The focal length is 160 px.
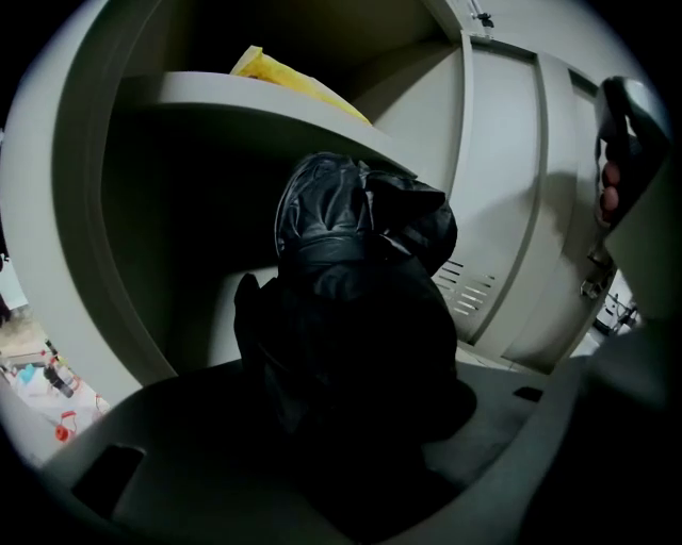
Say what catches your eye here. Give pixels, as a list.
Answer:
- open locker (96, 265)
- shelf (213, 101)
- yellow bag (288, 80)
- folded black umbrella (351, 276)

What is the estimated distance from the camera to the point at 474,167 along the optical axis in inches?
12.40

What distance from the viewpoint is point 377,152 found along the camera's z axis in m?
0.14

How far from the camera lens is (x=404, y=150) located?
15.2 centimetres
